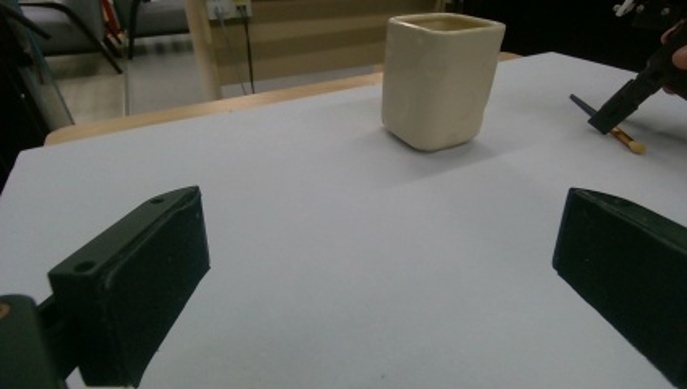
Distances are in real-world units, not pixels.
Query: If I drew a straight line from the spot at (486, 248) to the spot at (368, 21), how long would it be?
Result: Roughly 1664 mm
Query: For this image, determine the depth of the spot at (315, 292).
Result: Roughly 204 mm
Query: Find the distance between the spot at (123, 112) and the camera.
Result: Roughly 2186 mm
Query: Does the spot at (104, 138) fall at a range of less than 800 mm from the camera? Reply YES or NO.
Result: YES
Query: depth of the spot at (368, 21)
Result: Roughly 1660 mm
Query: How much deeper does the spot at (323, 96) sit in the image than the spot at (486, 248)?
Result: Roughly 226 mm
